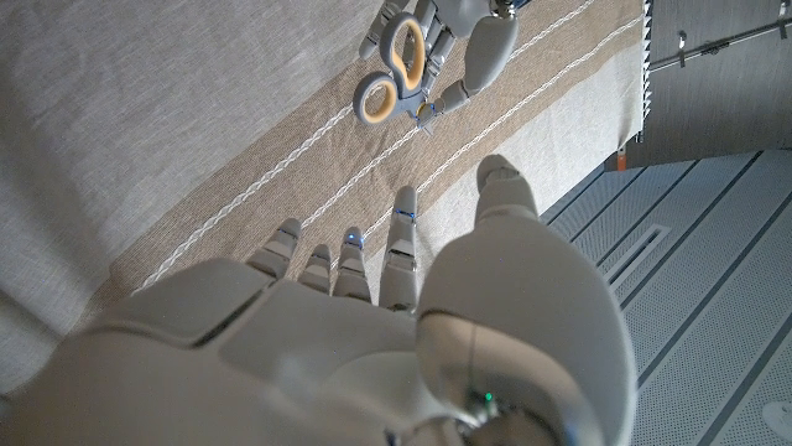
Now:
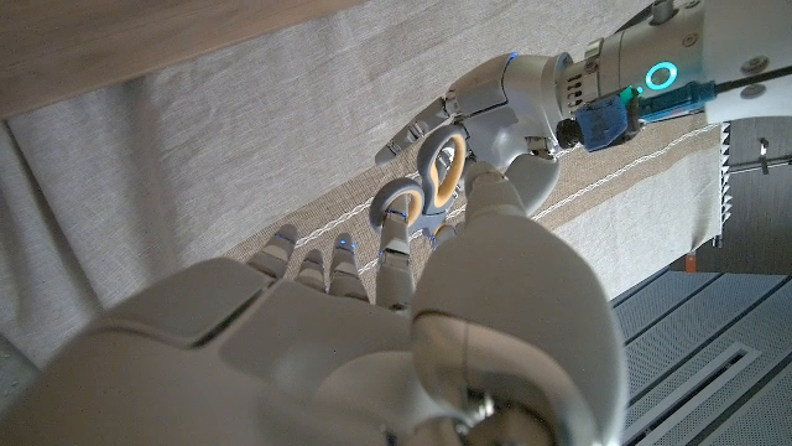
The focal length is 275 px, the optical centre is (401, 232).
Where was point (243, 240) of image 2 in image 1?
[170, 208]
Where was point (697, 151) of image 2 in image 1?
[622, 50]
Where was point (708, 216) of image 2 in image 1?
[631, 114]
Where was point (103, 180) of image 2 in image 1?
out of view
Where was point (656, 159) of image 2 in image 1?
[586, 62]
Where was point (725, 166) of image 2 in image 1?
[646, 62]
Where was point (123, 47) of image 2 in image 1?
out of view
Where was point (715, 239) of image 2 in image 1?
[638, 135]
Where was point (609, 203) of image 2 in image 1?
[545, 113]
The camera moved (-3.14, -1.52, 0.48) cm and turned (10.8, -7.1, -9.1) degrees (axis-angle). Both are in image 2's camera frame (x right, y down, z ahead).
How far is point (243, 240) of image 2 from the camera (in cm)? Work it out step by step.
Same point in image 1: (170, 208)
Lens distortion: small
With the camera's turn undone = (170, 208) rotated by (-10.8, 7.1, 9.1) degrees = (227, 229)
Disparity in x = 227 - 243 = -16 px
Pixels from centre = 227 - 401 = -174 px
Depth = (focal length * move right - pixels from centre * move ahead) / disparity = (275 * (-3.14) - (-174) * 0.48) / (-16) = (-863.5 - (-83.52)) / (-16) = -779.98 / (-16) = 48.7 cm
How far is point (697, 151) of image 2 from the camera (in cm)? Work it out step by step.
Same point in image 1: (622, 50)
Lens distortion: small, but non-square pixels can throw off triangulation
Depth ~ 77.9 cm
